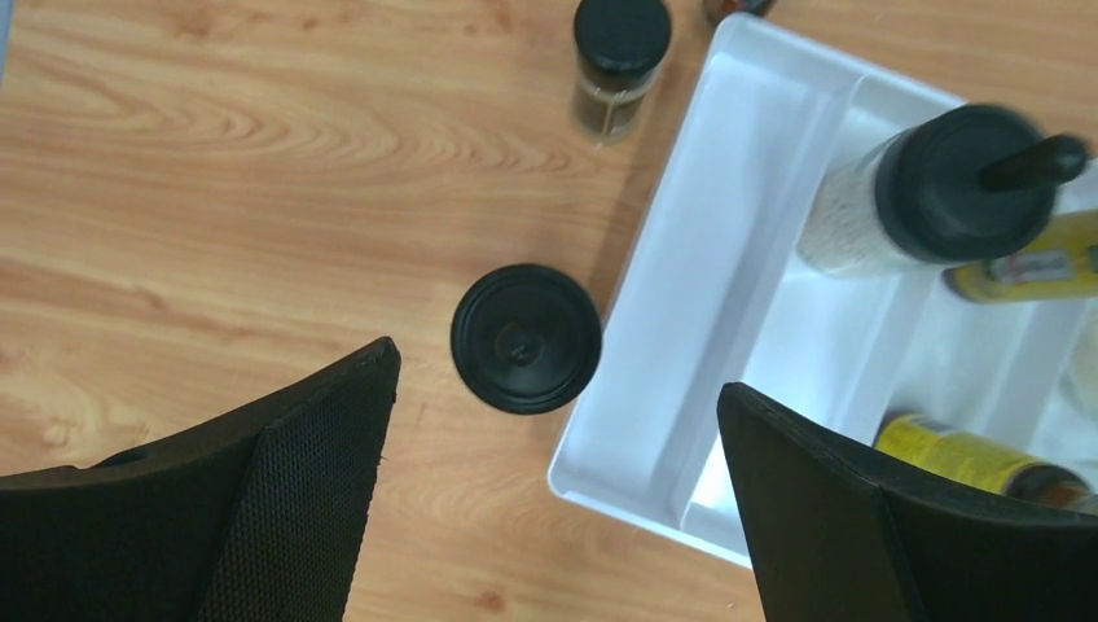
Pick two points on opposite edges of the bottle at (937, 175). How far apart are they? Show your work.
Real size ≈ 5.8 cm
Endpoints: (928, 122), (953, 264)
Apparent size = sqrt((953 - 928)^2 + (264 - 122)^2) = 144 px
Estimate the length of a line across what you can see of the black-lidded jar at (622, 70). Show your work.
Real size ≈ 3.3 cm
Endpoints: (579, 70), (658, 70)
Apparent size = 658 - 579 = 79 px
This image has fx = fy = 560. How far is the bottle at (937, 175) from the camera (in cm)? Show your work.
Distance from the camera = focal length * real size / apparent size = 560 * 5.8 / 144 = 22.6 cm
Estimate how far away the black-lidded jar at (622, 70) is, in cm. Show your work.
Distance from the camera = focal length * real size / apparent size = 560 * 3.3 / 79 = 23.4 cm
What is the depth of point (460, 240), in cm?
33.3
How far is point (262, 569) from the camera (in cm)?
8.4
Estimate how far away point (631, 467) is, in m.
0.33
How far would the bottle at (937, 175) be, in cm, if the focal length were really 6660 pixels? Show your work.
Distance from the camera = focal length * real size / apparent size = 6660 * 5.8 / 144 = 268.2 cm
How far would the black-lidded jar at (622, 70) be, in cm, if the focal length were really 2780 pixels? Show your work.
Distance from the camera = focal length * real size / apparent size = 2780 * 3.3 / 79 = 116.1 cm
